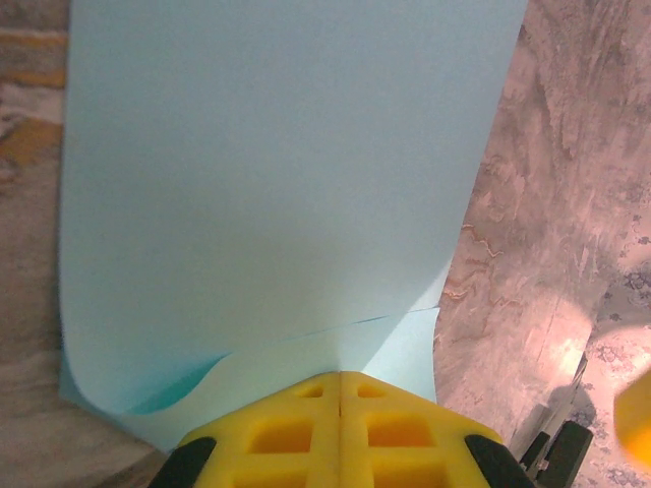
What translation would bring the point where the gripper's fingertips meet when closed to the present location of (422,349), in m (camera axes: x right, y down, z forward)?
(0.027, -0.003, 0.029)

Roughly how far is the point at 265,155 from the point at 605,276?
0.490 m

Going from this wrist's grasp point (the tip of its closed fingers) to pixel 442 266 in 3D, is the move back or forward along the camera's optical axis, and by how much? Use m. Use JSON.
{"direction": "forward", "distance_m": 0.025}

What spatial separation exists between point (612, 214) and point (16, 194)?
0.405 metres

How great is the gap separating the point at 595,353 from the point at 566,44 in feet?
1.938

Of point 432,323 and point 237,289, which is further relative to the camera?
point 432,323

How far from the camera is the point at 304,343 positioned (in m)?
0.081

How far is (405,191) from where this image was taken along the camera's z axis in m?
0.092

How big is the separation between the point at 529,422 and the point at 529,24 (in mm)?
343

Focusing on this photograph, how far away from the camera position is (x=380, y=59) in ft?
0.239

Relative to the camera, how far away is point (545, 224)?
7.42 inches

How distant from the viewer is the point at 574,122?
173 mm

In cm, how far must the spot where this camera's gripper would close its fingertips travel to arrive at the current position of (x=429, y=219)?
5.0

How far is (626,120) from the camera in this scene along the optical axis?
25.6 centimetres

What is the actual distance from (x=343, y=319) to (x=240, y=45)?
58 millimetres

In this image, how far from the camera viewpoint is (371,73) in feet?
0.237

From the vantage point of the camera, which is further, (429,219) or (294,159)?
(429,219)

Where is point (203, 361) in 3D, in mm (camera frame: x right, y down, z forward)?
(-20, 19, 64)

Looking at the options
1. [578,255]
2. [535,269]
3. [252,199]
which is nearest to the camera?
[252,199]

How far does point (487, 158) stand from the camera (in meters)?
0.119

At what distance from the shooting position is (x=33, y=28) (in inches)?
1.46

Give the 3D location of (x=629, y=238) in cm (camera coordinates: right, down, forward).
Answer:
(42.0, -0.9, 55.4)

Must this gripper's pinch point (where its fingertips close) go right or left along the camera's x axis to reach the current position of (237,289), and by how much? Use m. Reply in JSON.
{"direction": "left", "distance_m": 0.016}

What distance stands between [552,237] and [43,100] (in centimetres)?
22.1

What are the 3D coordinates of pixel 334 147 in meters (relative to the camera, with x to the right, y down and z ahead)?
(0.001, -0.017, 0.071)

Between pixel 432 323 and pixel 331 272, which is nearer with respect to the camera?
pixel 331 272

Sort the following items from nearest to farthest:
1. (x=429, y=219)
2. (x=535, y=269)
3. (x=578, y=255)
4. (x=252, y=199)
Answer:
(x=252, y=199) → (x=429, y=219) → (x=535, y=269) → (x=578, y=255)
